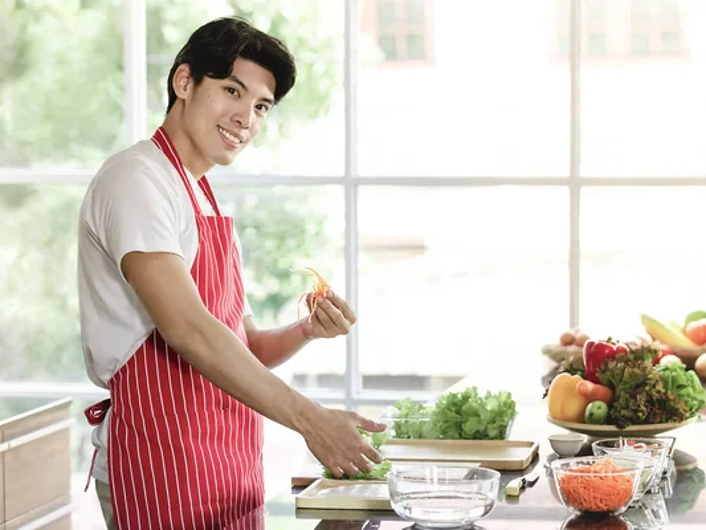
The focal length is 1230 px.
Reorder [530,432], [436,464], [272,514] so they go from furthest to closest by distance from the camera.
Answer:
[530,432], [436,464], [272,514]

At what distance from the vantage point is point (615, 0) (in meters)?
5.58

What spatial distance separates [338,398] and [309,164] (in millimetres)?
1130

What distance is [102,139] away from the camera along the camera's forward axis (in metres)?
6.02

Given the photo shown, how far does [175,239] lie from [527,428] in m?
1.04

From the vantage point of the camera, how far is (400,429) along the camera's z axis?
8.03ft

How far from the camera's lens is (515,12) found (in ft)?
18.6

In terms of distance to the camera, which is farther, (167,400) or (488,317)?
(488,317)

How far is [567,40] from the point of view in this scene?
5607mm

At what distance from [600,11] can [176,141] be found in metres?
3.69

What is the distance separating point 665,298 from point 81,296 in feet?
12.8

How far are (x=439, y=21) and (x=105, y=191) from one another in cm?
384

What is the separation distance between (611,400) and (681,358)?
127cm

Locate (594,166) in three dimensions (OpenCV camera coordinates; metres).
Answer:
(1.11, -0.45, 5.63)

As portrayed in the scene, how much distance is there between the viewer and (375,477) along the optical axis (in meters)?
2.08

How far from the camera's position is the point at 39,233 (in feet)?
20.2

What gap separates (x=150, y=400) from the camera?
220cm

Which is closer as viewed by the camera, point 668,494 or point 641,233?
point 668,494

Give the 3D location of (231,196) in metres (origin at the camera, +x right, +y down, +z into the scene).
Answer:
(-0.59, -0.33, 5.94)

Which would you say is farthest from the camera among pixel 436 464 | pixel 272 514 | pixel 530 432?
pixel 530 432

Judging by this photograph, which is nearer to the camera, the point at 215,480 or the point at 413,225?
the point at 215,480

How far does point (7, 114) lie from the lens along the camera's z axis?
241 inches

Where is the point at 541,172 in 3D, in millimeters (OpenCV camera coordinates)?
(869, -425, 5667)
